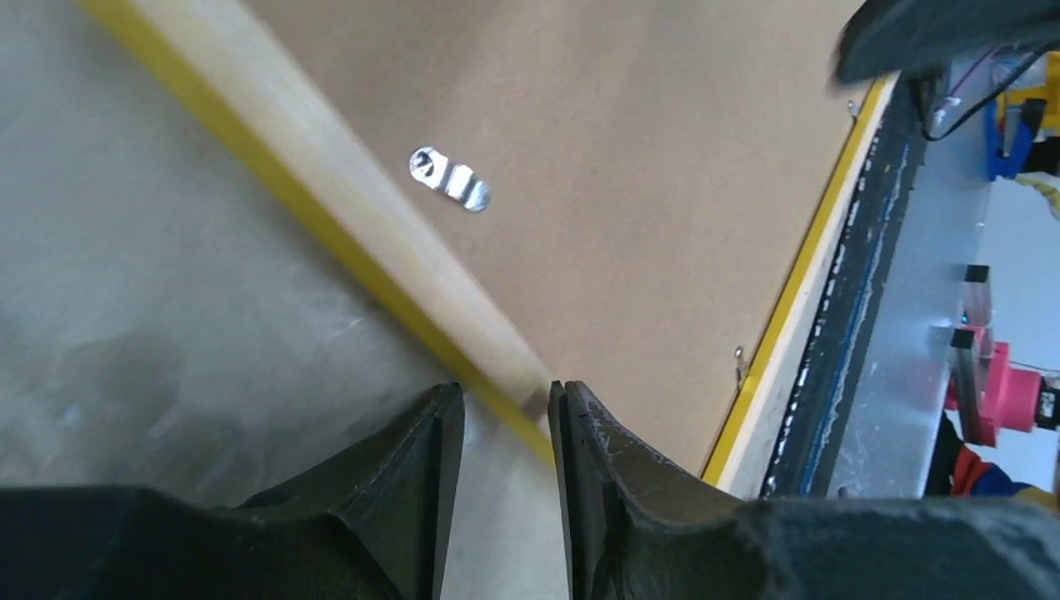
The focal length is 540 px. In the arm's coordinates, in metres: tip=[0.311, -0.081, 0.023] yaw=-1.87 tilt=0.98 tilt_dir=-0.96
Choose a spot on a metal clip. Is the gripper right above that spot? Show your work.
Metal clip: pixel (446, 175)
Going straight down, the gripper lands at: (501, 393)
Error right in the image ≈ -0.013 m
Error up in the image ≈ 0.059 m
Image right, in the arm's axes = (cos(yaw), sin(yaw)) = (cos(-1.87), sin(-1.87)) = (-0.295, -0.956)
Image up, in the arm's axes = (-sin(yaw), cos(yaw)) = (0.956, -0.295)
Move = error right × image right + error up × image up = -0.013 × (-0.295, -0.956) + 0.059 × (0.956, -0.295) = (0.060, -0.005) m
New position = tip + move = (0.311, -0.081) + (0.060, -0.005) = (0.371, -0.086) m
Length of the move = √(0.060² + (-0.005)²) = 0.060 m
Lined up (within 0.02 m)? 0.060 ≥ 0.02, so no
